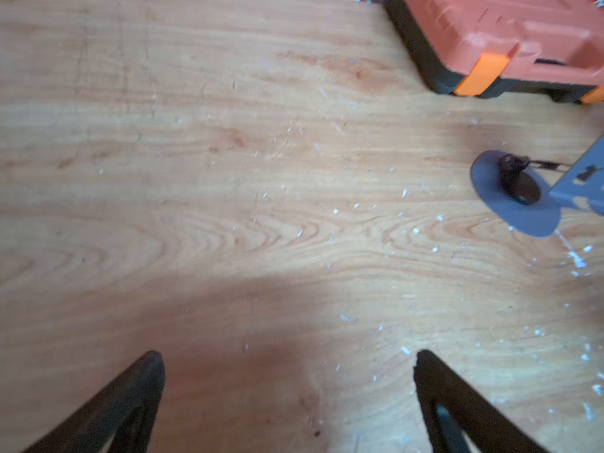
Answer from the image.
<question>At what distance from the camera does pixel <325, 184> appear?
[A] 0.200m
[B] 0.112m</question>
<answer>[A] 0.200m</answer>
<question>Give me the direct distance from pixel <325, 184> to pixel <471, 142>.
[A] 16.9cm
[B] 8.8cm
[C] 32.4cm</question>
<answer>[A] 16.9cm</answer>
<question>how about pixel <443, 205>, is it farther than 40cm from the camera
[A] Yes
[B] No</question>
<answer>[B] No</answer>
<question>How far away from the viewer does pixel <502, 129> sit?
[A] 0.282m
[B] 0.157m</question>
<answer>[A] 0.282m</answer>
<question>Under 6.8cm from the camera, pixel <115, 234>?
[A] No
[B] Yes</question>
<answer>[A] No</answer>
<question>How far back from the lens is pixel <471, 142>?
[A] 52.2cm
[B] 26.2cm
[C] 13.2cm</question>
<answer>[B] 26.2cm</answer>
